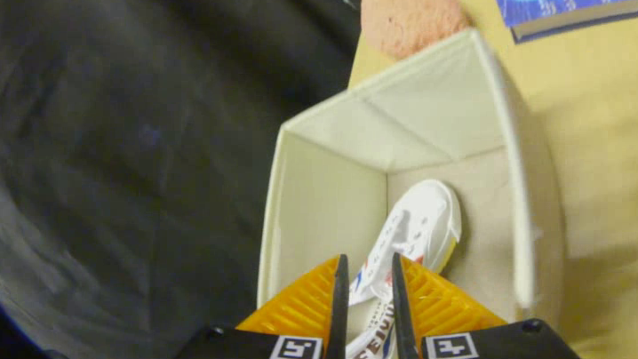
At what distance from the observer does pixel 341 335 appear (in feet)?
0.280

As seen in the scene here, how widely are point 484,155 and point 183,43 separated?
54.1 cm

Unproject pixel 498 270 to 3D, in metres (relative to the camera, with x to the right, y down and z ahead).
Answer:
(0.162, 0.105, 0.226)

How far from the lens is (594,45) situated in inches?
6.59

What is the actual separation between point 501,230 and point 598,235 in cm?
9.7

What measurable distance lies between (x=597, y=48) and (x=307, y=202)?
352 millimetres

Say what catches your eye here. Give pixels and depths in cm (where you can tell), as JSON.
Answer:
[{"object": "white canvas shoe", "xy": [410, 235]}, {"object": "open cream fabric storage box", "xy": [330, 190], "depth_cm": 27.4}]

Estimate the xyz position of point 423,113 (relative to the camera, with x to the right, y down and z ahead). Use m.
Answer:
(0.075, -0.055, 0.198)

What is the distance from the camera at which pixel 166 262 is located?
18.42 inches

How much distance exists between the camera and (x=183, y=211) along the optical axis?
49.2cm

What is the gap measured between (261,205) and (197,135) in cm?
19.9

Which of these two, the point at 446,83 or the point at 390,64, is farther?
the point at 390,64

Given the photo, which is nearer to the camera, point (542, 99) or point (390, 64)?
point (542, 99)

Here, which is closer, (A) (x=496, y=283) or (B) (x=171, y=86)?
(A) (x=496, y=283)

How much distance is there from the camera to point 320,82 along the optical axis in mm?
628

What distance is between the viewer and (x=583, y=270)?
0.528ft

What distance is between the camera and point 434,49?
0.135 meters

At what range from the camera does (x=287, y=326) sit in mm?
92
